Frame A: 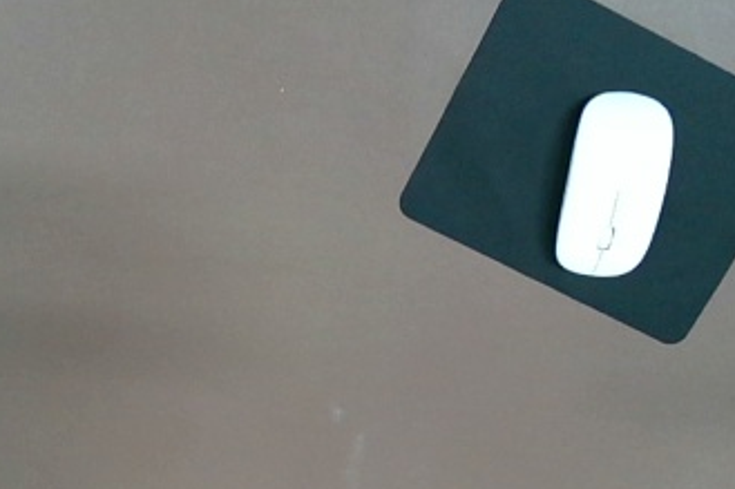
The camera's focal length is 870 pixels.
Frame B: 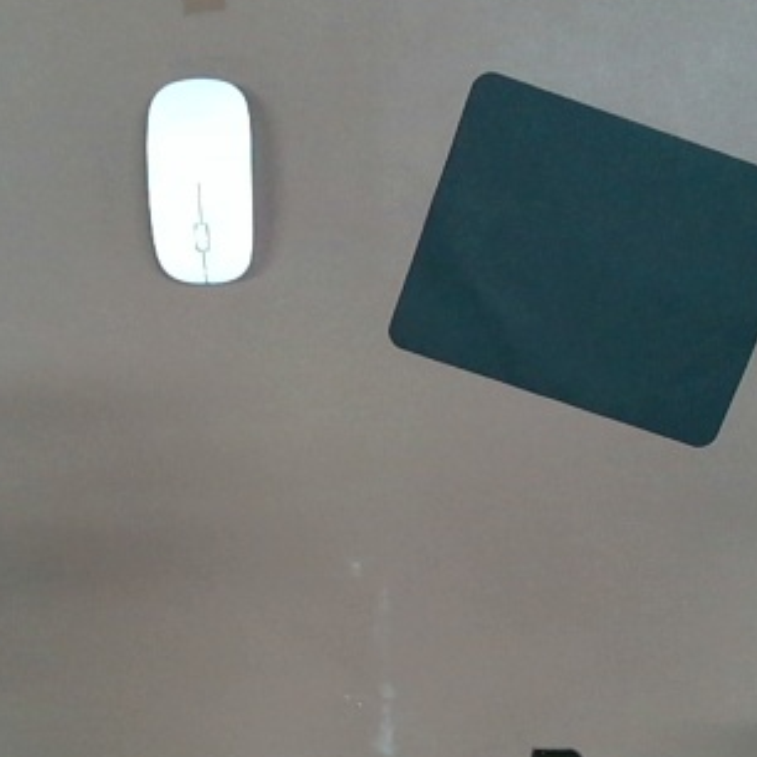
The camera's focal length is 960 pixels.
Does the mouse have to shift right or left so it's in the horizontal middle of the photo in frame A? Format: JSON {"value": "left"}
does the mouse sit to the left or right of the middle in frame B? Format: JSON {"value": "left"}
